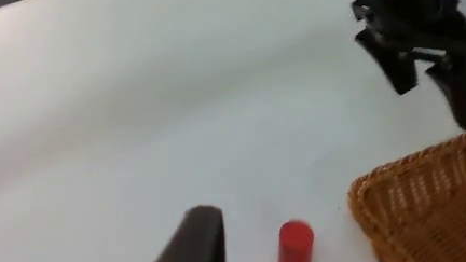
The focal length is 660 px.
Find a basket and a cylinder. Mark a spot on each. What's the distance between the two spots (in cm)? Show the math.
Basket: pixel (456, 215), depth ≈ 63.9 cm
Cylinder: pixel (296, 236), depth ≈ 55.3 cm
Offset across the image ≈ 16.0 cm
Depth offset = 63.9 − 55.3 = 8.6 cm
Distance = √(offset across the image² + depth offset²) = √(16.0² + 8.6²) = 18.2 cm
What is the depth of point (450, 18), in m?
0.515
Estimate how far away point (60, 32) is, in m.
0.858
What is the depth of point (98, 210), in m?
0.639
